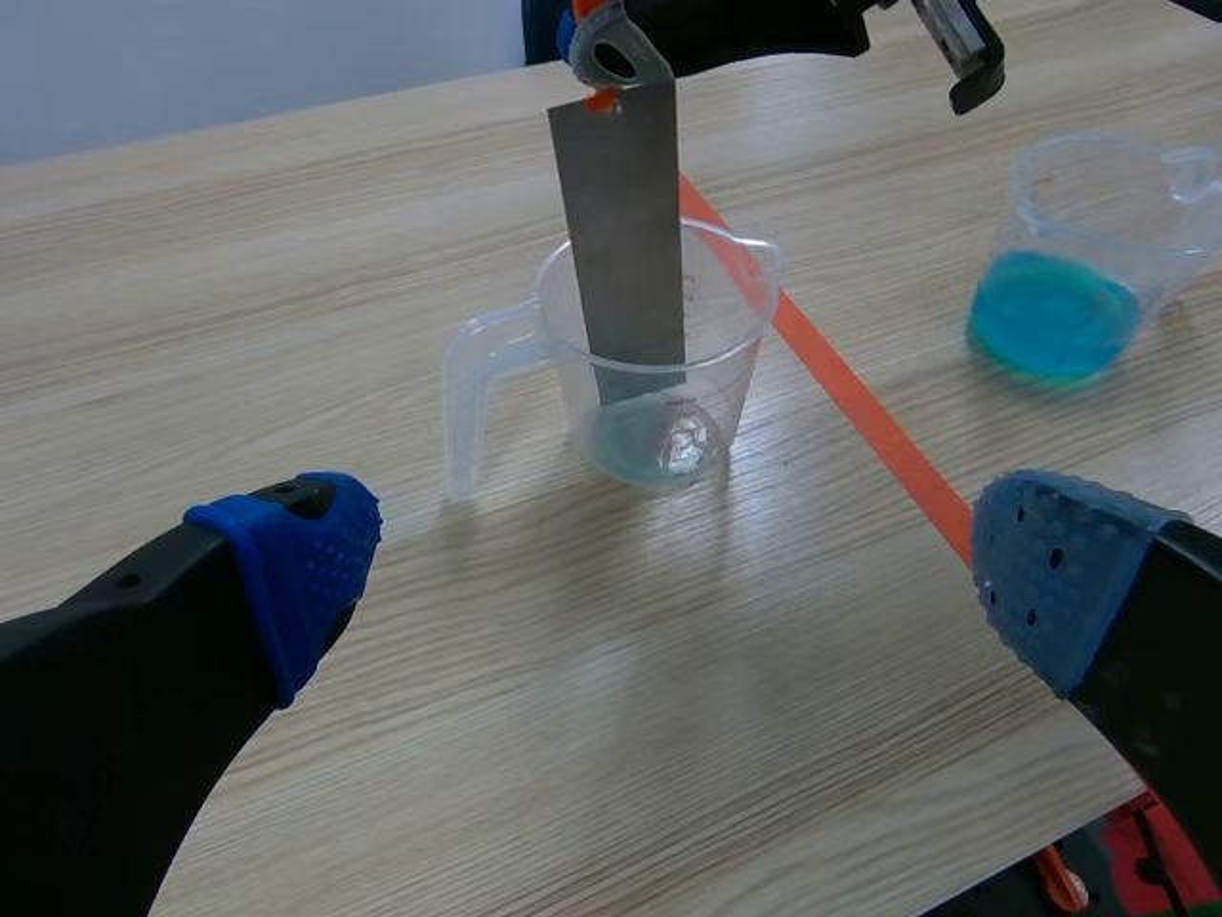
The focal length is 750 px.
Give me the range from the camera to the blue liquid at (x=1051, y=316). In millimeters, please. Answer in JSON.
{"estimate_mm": 356}
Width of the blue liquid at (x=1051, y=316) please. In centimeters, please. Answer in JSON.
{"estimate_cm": 7.4}
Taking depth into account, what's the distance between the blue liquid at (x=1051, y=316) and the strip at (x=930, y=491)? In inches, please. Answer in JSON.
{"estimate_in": 4.2}
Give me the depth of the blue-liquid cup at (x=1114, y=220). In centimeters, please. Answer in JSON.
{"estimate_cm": 37.6}
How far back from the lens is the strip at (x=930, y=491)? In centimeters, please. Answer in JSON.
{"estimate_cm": 34.3}
